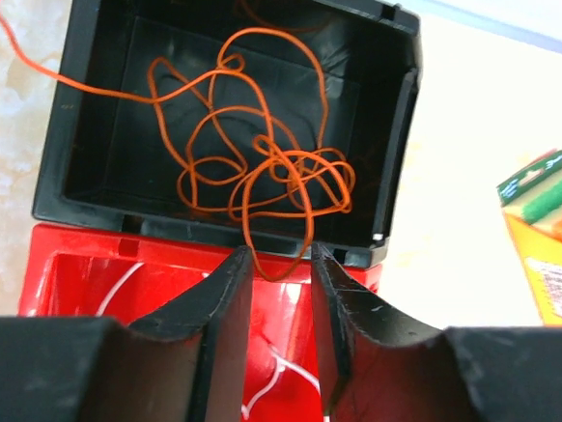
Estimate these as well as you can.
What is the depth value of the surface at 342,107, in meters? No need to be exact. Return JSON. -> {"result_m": 0.24}
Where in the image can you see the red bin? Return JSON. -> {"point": [80, 282]}
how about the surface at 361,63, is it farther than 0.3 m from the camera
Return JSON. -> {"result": false}
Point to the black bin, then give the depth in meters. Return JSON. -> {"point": [80, 128], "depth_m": 0.15}
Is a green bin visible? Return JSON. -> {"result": false}
